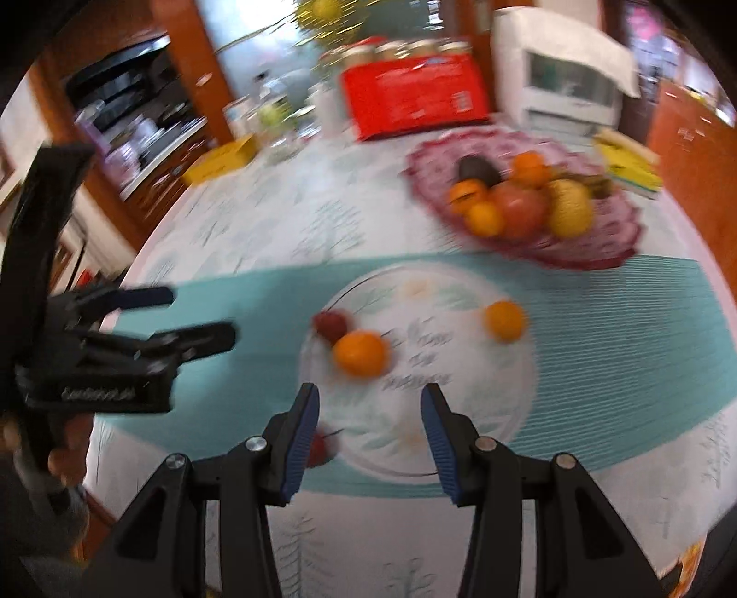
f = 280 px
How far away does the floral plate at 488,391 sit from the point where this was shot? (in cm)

20.4 cm

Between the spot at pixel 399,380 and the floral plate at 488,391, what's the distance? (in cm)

7.3 cm

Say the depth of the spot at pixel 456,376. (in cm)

21.6 cm

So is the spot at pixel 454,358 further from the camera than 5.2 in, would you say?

yep

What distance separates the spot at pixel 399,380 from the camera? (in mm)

223 mm

